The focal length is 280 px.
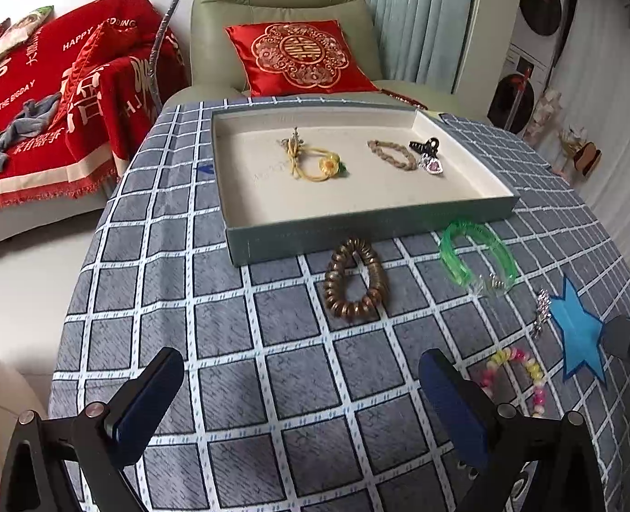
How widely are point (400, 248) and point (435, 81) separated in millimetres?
1071

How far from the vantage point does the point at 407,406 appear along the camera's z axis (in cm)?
13.4

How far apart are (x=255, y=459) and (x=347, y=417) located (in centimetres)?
5.2

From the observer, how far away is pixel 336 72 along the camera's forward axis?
0.750 m

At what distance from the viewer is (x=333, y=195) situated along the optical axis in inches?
9.43

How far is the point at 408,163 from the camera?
28.5 centimetres

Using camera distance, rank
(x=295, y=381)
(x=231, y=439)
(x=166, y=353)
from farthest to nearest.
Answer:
(x=295, y=381) → (x=231, y=439) → (x=166, y=353)

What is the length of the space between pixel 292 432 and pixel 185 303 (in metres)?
0.102

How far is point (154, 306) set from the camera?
0.518ft

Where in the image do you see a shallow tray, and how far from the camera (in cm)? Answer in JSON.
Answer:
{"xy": [371, 226], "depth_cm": 19.4}

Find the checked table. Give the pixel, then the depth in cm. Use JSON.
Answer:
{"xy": [252, 331], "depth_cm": 15.6}

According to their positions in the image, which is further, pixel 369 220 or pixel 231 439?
pixel 369 220

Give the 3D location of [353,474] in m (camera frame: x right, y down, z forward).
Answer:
(0.021, 0.107, 0.108)

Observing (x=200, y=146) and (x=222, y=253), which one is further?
(x=200, y=146)

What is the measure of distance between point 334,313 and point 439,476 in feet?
0.378

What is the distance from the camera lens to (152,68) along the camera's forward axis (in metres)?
0.507

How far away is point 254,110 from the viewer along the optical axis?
0.976ft

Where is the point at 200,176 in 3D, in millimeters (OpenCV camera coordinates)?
(-110, -78, 251)

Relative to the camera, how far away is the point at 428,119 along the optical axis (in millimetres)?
345
